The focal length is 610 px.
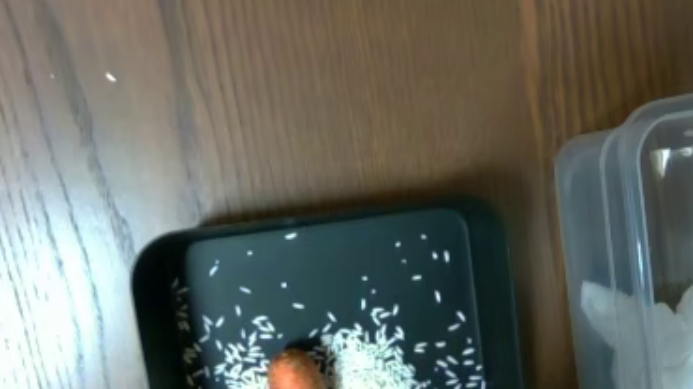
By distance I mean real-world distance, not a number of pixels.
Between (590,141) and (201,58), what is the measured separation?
8.60 inches

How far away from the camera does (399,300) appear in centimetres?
34.2

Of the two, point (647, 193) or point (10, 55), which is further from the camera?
point (647, 193)

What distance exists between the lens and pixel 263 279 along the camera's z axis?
1.099ft

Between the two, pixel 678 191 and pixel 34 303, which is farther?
pixel 678 191

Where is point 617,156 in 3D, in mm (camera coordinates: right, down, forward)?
(130, -18, 287)

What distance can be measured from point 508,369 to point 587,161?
0.412ft

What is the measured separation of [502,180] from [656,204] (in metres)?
0.095

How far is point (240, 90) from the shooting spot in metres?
0.332

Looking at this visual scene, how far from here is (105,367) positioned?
33.3cm

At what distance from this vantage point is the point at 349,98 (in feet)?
1.106

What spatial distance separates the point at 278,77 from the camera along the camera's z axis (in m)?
0.334

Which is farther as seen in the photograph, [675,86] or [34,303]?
[675,86]

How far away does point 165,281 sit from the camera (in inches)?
12.86

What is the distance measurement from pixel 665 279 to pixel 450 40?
0.191 metres

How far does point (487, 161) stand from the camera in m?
0.345

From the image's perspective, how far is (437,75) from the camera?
0.341m

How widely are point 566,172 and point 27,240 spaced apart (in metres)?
0.299

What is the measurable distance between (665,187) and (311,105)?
8.39 inches

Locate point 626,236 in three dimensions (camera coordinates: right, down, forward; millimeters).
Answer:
(139, 21, 296)

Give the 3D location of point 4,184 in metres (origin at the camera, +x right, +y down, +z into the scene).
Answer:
(-0.179, -0.005, 0.325)
